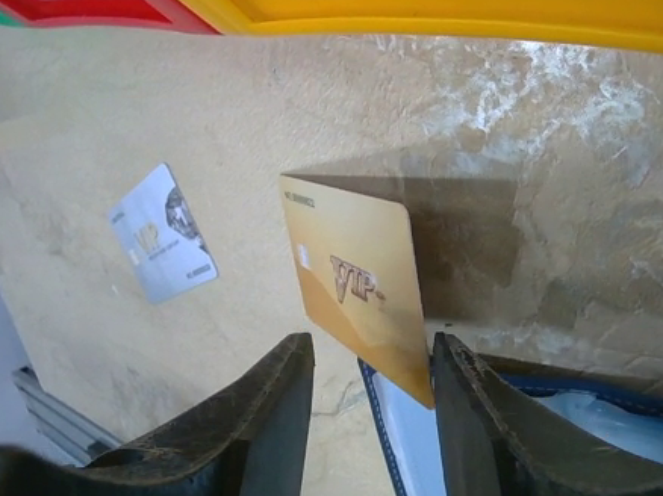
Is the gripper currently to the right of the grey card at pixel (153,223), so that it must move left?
Yep.
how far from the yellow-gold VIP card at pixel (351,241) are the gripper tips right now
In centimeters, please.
The gap is 3.8 cm.
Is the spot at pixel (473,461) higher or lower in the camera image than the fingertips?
In the camera image, the spot at pixel (473,461) appears lower than the fingertips.
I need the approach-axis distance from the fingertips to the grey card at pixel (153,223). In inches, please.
The grey card at pixel (153,223): 4.6 in.
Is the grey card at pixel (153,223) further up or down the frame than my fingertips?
In the frame, the grey card at pixel (153,223) appears further up.
